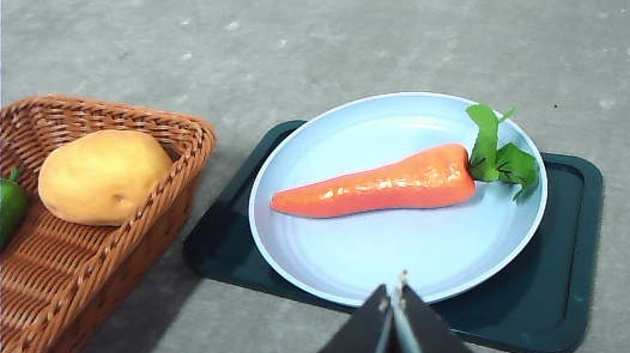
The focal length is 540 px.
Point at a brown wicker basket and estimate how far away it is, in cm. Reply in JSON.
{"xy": [48, 269], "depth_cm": 37.3}
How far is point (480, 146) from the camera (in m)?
0.352
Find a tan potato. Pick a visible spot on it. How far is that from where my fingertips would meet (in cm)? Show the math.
Where the fingertips would meet: at (397, 324), depth ~ 12.3 cm
Tan potato: at (102, 177), depth ~ 34.9 cm
Forward = object depth - fingertip depth = 34.9 - 12.3 = 22.6 cm
Right of the fingertips ~ -18.8 cm
Down from the fingertips ~ -4.1 cm
Total distance = sqrt(forward**2 + right**2 + down**2) = sqrt(22.6**2 + (-18.8)**2 + (-4.1)**2) = 29.7 cm
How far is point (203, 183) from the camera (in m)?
0.435
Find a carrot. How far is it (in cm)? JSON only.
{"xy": [380, 182], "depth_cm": 35.8}
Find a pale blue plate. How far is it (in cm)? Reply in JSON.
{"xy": [361, 256], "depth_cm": 35.4}
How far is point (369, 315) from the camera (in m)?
0.109
